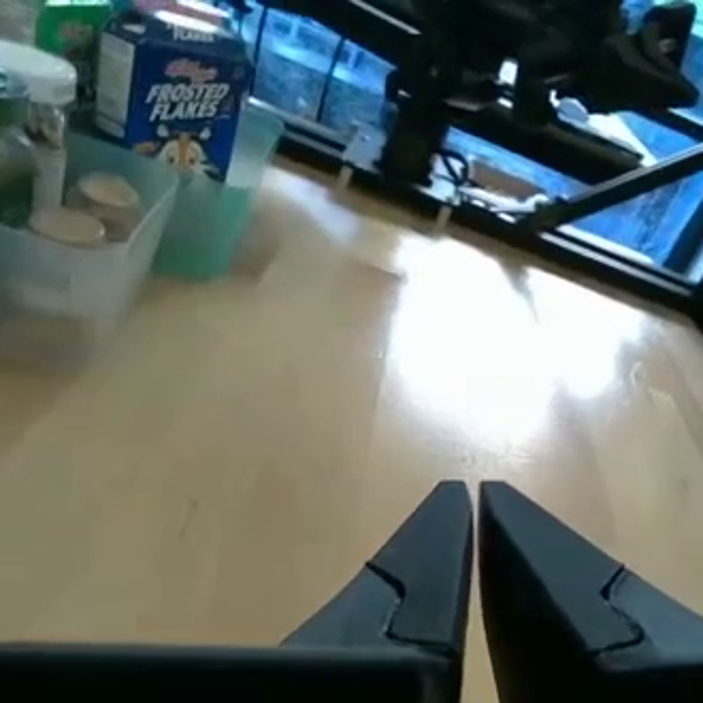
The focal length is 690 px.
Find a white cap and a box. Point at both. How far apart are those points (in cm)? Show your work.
White cap: pixel (45, 71), depth ~ 30.1 cm
Box: pixel (173, 77), depth ~ 38.0 cm
Difference across the image ~ 4.4 cm
Depth difference = 38.0 - 30.1 = 7.9 cm
Straight-line distance = sqrt(difference across the image**2 + depth difference**2) = sqrt(4.4**2 + 7.9**2) = 9.0 cm
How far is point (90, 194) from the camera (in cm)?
33.6
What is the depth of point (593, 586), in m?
0.07
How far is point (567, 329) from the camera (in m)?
0.59
